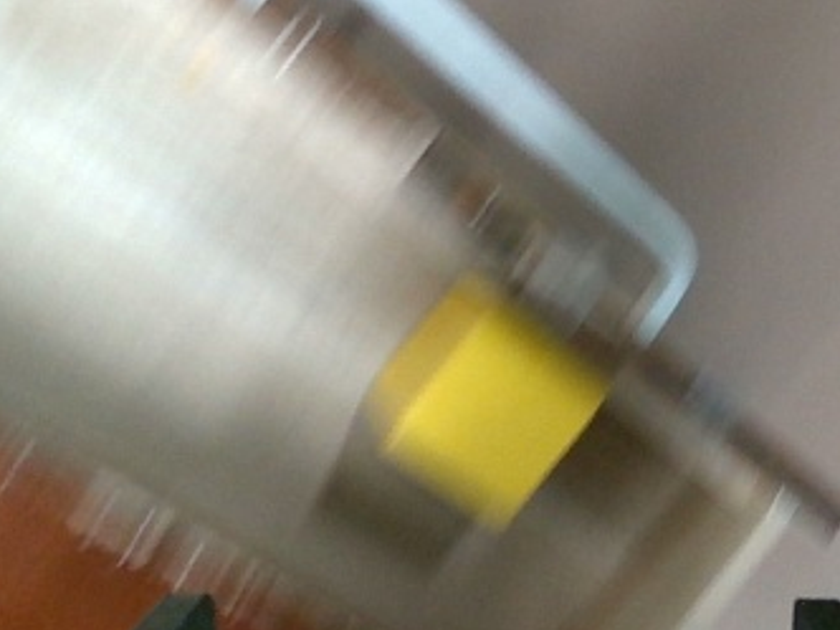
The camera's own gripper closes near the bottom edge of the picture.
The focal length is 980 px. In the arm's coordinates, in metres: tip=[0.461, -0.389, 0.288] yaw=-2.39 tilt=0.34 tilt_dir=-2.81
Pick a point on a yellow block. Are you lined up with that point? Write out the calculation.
Yellow block: at (484, 398)
Going straight down, the gripper lands at: (378, 336)
Offset right in the image ≈ 0.023 m
Offset up in the image ≈ -0.006 m
Image right, in the arm's axes = (cos(yaw), sin(yaw)) = (cos(-2.39), sin(-2.39)) = (-0.731, -0.683)
Image up, in the arm's axes = (-sin(yaw), cos(yaw)) = (0.683, -0.731)
Move = offset right · image right + offset up · image up = 0.023 · (-0.731, -0.683) + (-0.006) · (0.683, -0.731) = (-0.021, -0.011) m
New position = tip + move = (0.461, -0.389) + (-0.021, -0.011) = (0.440, -0.400) m
Distance to move = √((-0.021)² + (-0.011)²) = 0.024 m
Lined up (within 0.02 m)? 0.024 ≥ 0.02, so no
